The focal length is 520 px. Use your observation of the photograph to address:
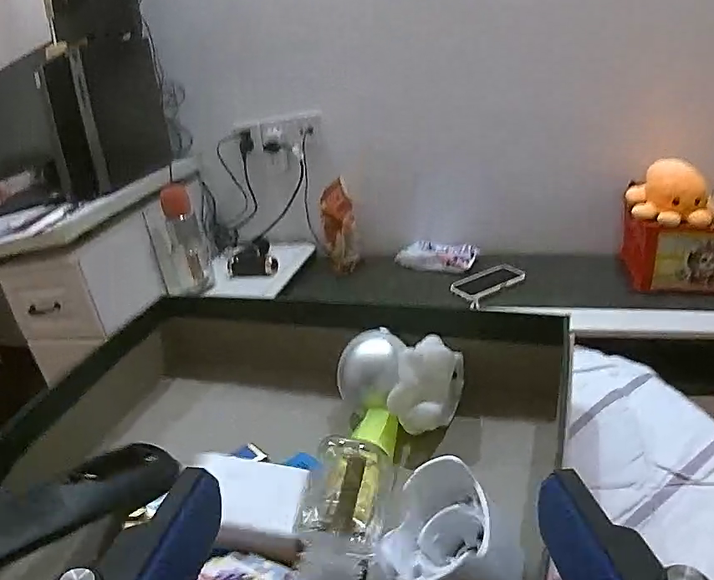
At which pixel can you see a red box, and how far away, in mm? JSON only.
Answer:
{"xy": [696, 256], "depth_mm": 907}

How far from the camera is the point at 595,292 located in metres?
1.009

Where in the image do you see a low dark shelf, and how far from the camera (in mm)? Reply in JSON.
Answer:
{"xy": [554, 282], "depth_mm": 1071}

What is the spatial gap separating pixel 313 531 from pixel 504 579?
72 millimetres

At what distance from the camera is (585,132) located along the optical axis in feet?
3.504

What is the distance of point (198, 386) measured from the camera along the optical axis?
338 mm

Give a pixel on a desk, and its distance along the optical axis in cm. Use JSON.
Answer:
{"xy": [53, 240], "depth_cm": 89.6}

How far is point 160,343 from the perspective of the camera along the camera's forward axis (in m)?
0.351

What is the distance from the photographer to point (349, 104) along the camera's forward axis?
118.5 centimetres

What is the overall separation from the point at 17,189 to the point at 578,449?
1.861 m

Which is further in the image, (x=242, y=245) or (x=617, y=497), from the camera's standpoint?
(x=242, y=245)

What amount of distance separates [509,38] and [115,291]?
1023 millimetres

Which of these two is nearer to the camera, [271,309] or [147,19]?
[271,309]

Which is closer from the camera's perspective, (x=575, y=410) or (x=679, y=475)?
(x=679, y=475)

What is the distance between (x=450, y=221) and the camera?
1.255 m

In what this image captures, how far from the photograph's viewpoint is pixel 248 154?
1.298 m

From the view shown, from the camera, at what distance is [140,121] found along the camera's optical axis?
1.152 metres

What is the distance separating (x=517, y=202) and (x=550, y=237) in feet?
0.401

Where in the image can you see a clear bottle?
(345, 490)

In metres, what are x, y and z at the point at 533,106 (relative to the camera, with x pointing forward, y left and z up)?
(1.076, -0.395, 0.426)

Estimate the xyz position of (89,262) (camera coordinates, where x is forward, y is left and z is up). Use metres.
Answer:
(0.960, 0.547, 0.068)
